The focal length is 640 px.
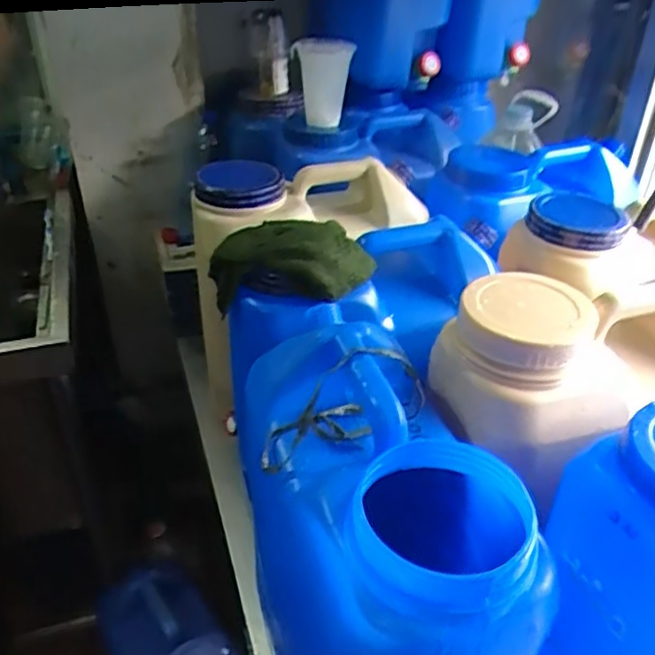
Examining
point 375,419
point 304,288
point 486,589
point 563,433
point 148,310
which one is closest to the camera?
point 486,589

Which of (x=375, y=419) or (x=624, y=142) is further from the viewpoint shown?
(x=624, y=142)

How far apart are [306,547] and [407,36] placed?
88.8 centimetres

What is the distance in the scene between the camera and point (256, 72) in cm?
122.1

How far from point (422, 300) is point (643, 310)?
0.810 feet

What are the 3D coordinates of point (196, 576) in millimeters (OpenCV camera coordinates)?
(-239, 454, 1157)

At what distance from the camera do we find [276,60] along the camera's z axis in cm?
112.2

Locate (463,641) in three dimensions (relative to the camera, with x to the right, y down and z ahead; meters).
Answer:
(0.082, 0.189, 0.383)

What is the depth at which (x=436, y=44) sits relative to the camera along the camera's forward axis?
3.701 ft

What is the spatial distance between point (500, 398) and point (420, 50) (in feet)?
2.568

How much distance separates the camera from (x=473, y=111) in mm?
1269

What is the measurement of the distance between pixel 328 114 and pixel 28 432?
657 mm

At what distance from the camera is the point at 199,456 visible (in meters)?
1.522

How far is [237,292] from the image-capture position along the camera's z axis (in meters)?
0.659

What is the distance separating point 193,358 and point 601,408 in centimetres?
82.7

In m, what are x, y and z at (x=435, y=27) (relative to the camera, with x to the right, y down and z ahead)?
(0.187, -0.517, 1.096)

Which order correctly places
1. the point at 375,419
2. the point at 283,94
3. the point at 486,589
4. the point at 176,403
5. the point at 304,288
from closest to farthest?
1. the point at 486,589
2. the point at 375,419
3. the point at 304,288
4. the point at 283,94
5. the point at 176,403

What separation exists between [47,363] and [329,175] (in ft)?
1.484

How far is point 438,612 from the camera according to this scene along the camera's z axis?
0.374 metres

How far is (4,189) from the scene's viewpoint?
1.241m

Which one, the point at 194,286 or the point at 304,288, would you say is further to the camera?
the point at 194,286

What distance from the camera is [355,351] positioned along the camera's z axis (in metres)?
0.524

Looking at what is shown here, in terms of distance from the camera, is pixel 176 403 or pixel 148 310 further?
pixel 176 403
